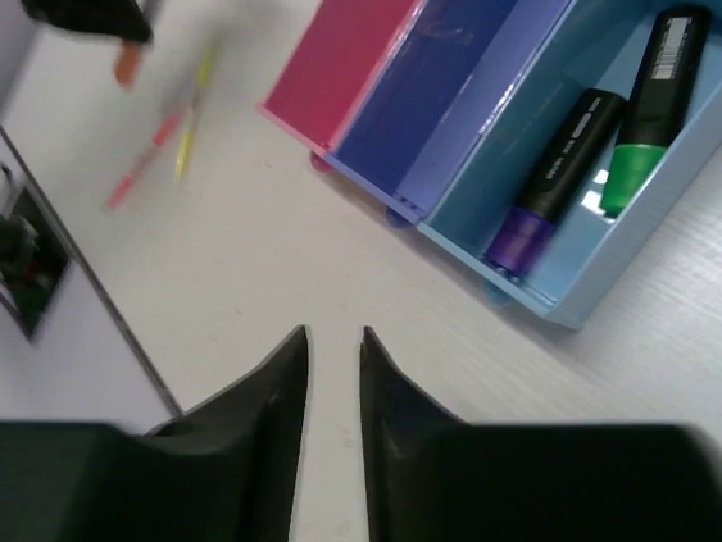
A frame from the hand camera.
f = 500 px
depth reading for the light blue bin at 612,268 (millimeters): 232
camera-to-green highlighter at 644,108 distance (millimeters): 246
Euclidean the green highlighter at 644,108–the light blue bin at 612,268 (millimeters): 82
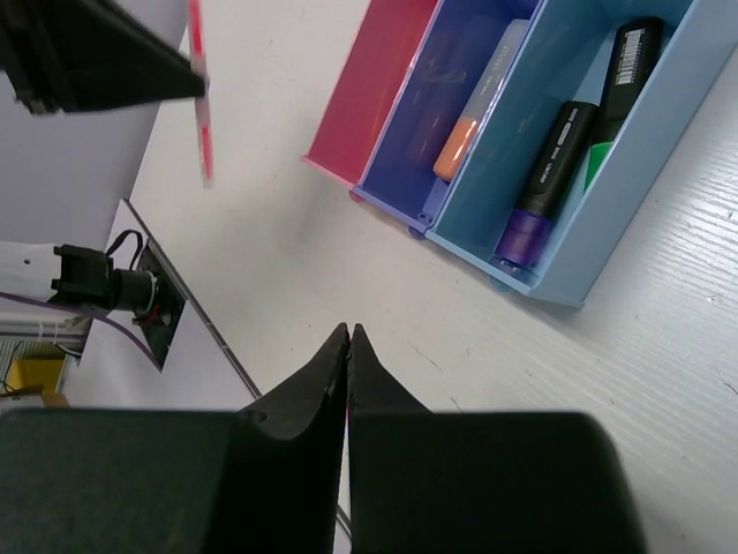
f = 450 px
depth reading for the pen at 204,110 (millimeters): 310
camera-to-spot at 635,91 distance (millimeters): 246
Euclidean the spot at 486,162–the pen at 204,110 (millimeters): 194
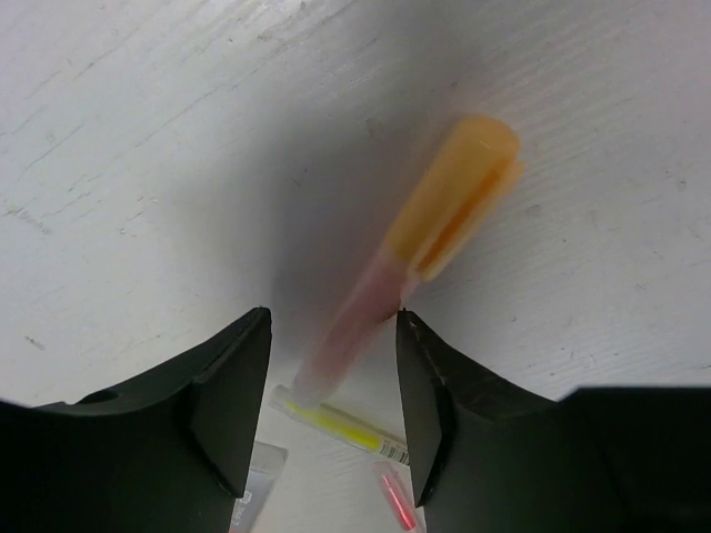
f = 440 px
depth reading for the thin yellow pen at 338,423 (millimeters): 194
camera-to-pink-red pen at 396,500 distance (millimeters): 230
Euclidean the spot at 280,314–the thin yellow pen at 338,423 (millimeters): 64
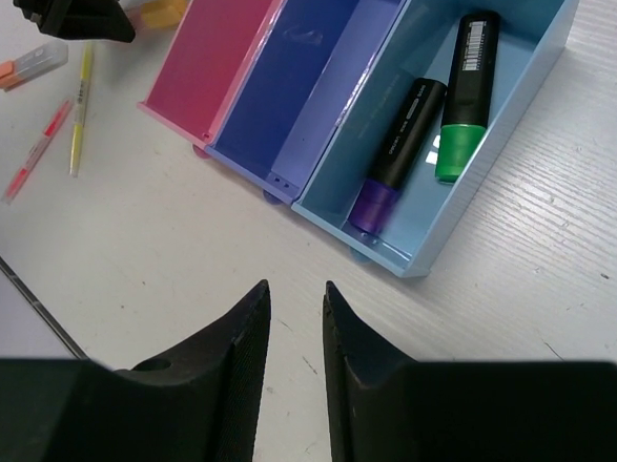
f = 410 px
depth reading for the pink bin at 224,60 (millimeters): 332
camera-to-spot at 112,75 distance (millimeters): 422
Euclidean the dark blue bin at 313,77–the pink bin at 224,60 (millimeters): 77
